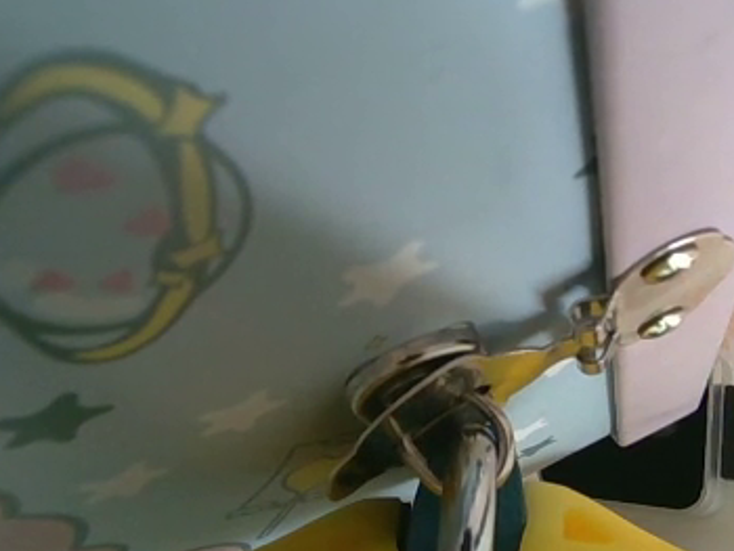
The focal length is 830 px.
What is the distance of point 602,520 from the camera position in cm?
8.2

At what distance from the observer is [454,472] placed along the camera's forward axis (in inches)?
2.72

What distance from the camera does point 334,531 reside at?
0.276 ft

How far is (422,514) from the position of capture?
0.08 m

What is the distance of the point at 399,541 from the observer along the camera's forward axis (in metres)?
0.08

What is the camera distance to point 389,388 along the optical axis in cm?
7.7

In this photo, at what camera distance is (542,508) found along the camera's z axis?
0.09 meters

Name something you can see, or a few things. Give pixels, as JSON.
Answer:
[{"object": "hasp", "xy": [665, 288]}]

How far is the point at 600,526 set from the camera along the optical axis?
8.1 centimetres
